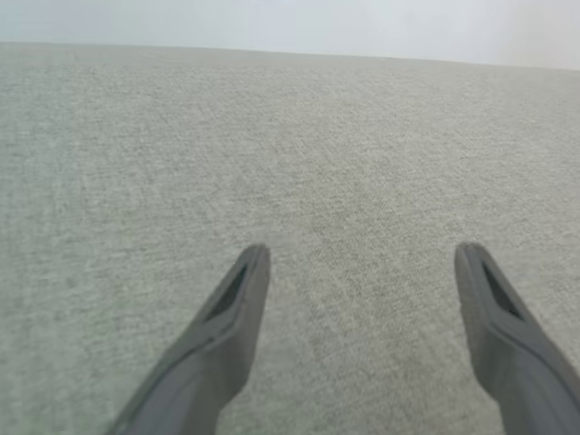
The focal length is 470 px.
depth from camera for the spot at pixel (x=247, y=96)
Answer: 0.220 m.
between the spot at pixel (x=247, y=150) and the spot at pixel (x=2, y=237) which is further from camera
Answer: The spot at pixel (x=247, y=150).
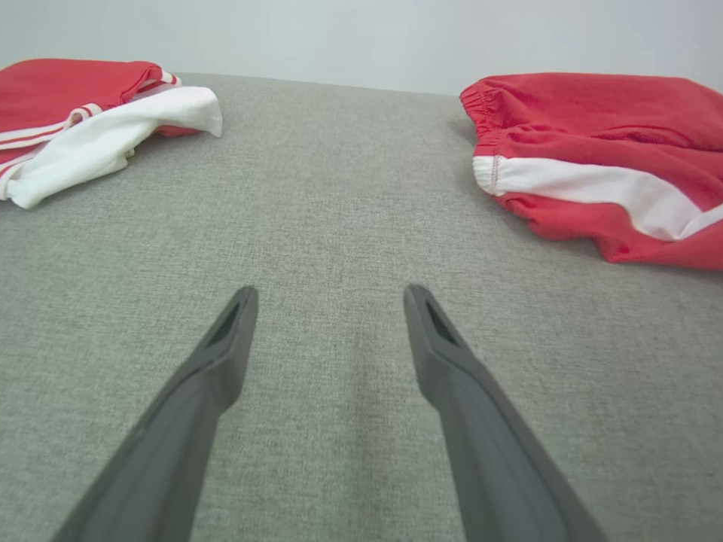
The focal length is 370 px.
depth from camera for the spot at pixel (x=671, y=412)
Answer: 0.157 m.
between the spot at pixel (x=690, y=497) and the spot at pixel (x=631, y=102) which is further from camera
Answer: The spot at pixel (x=631, y=102).
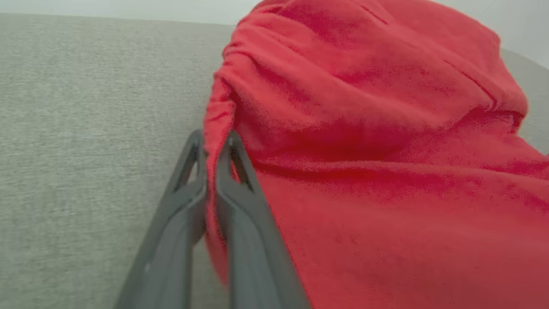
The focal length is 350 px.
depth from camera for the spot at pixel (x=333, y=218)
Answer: 0.155 m.
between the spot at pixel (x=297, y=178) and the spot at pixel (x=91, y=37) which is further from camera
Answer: The spot at pixel (x=91, y=37).
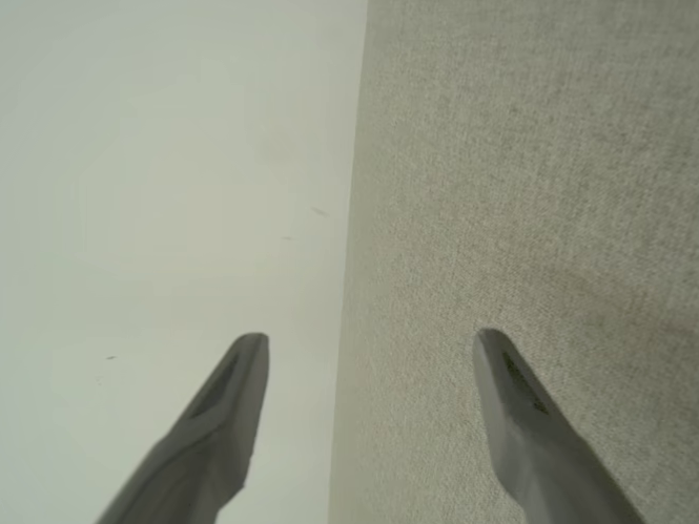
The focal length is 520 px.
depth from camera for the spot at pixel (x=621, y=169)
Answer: 0.116 m.
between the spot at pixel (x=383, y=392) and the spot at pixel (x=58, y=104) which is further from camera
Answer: The spot at pixel (x=58, y=104).
